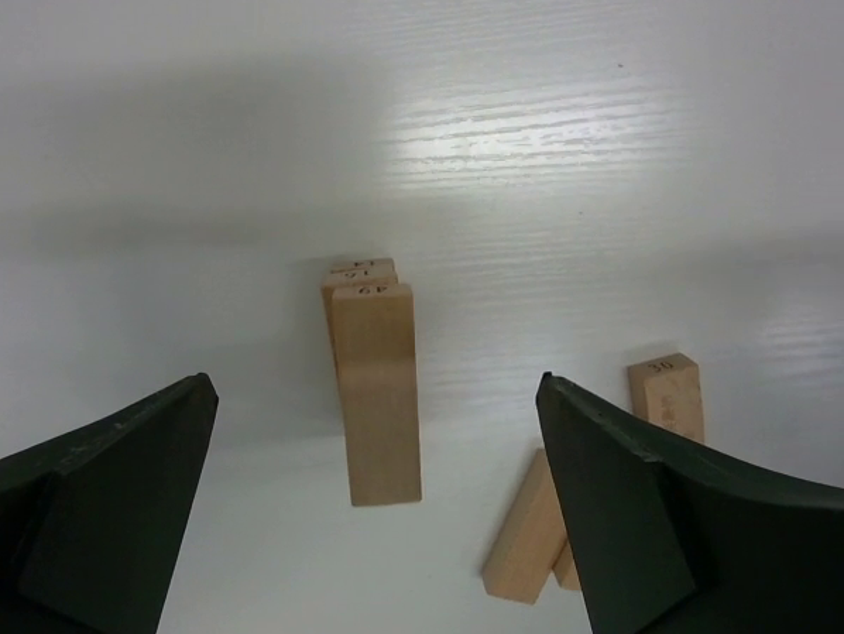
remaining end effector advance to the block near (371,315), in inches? 1.1
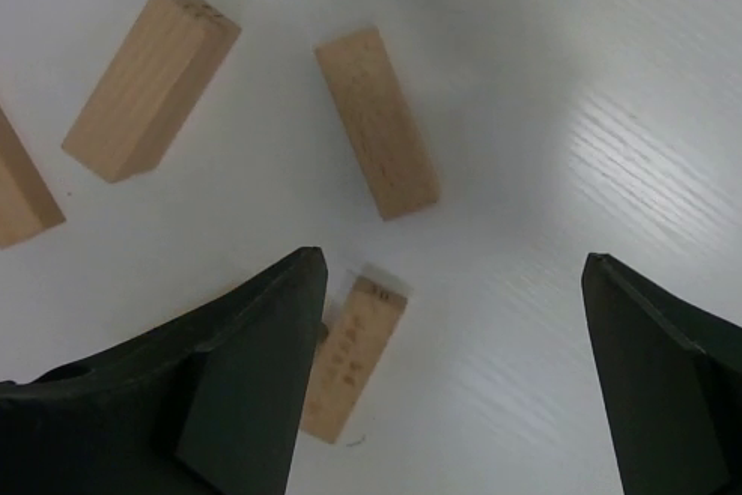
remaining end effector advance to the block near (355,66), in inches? 4.1
